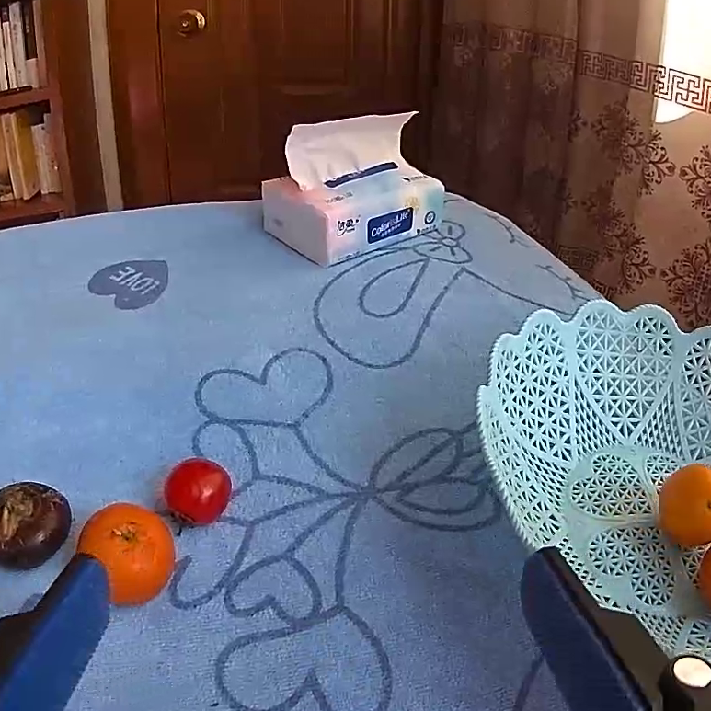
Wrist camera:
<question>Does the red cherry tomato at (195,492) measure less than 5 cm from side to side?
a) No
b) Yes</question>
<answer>b)</answer>
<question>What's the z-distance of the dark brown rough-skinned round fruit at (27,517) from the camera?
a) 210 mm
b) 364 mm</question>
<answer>a)</answer>
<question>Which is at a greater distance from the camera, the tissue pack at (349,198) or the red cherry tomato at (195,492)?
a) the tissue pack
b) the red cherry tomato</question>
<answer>a)</answer>
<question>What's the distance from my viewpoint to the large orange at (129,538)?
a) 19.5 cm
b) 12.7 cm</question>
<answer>a)</answer>
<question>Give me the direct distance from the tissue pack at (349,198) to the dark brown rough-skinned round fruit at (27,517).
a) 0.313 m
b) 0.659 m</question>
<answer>a)</answer>
